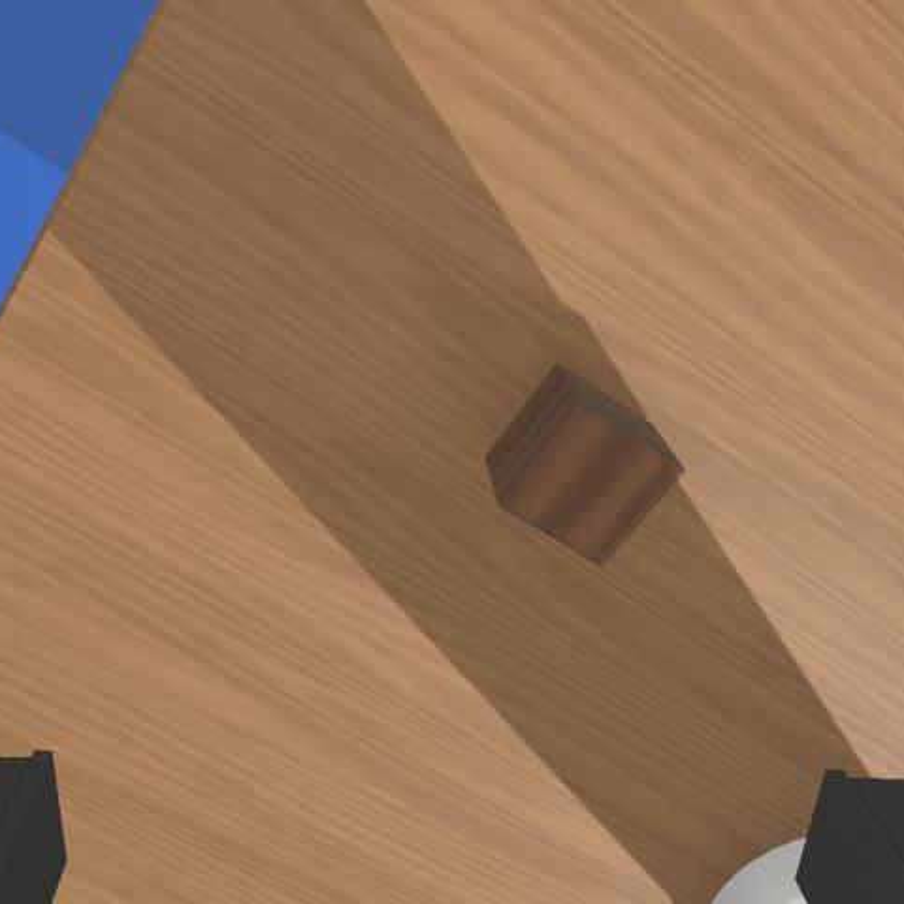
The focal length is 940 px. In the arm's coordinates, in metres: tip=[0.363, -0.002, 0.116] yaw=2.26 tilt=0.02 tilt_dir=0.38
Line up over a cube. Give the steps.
Cube: at (581, 466)
Going straight down, the gripper lands at: (396, 375)
Gap right in the image ≈ 0.042 m
Gap up in the image ≈ -0.010 m
Image right, in the arm's axes = (cos(yaw), sin(yaw)) = (cos(2.26), sin(2.26)) = (-0.636, 0.772)
Image up, in the arm's axes = (-sin(yaw), cos(yaw)) = (-0.772, -0.636)
Move = gap right × image right + gap up × image up = 0.042 × (-0.636, 0.772) + (-0.010) × (-0.772, -0.636) = (-0.019, 0.039) m
New position = tip + move = (0.363, -0.002) + (-0.019, 0.039) = (0.344, 0.037) m
Length of the move = √((-0.019)² + 0.039²) = 0.043 m
Lined up to begin with (within 0.02 m)? 0.043 ≥ 0.02, so no
